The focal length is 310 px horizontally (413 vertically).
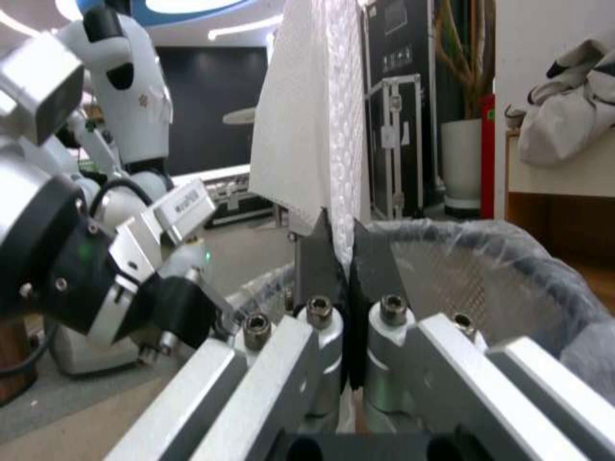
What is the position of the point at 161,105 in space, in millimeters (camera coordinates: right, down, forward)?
(-513, -327, 1067)

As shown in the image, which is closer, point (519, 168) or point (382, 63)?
point (519, 168)

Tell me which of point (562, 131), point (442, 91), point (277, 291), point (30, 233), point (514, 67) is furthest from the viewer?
point (442, 91)

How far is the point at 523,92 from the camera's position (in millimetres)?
1495

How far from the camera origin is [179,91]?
465.3cm

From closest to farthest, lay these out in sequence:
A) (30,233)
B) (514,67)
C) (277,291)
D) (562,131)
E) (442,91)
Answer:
(30,233) → (277,291) → (562,131) → (514,67) → (442,91)

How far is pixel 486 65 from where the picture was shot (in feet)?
6.307

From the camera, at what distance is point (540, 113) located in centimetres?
95.5

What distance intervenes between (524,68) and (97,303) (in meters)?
1.848

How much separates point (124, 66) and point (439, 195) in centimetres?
198.8

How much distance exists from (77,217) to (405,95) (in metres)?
1.878

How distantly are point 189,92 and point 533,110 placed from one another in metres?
4.686

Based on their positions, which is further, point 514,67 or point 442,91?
point 442,91

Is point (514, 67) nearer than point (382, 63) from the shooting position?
Yes

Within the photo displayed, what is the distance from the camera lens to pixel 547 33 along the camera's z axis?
1.388 meters

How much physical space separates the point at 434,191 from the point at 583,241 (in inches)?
42.96

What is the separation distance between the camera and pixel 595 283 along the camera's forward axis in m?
0.942

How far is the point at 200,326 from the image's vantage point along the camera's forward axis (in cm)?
19.2

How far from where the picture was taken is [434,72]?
206.0cm

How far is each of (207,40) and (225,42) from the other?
0.275 m

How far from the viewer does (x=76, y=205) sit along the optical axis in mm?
172

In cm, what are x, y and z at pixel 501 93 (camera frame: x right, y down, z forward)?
(97.3, -52.8, 157.4)

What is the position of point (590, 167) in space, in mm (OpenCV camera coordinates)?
(789, -138, 877)
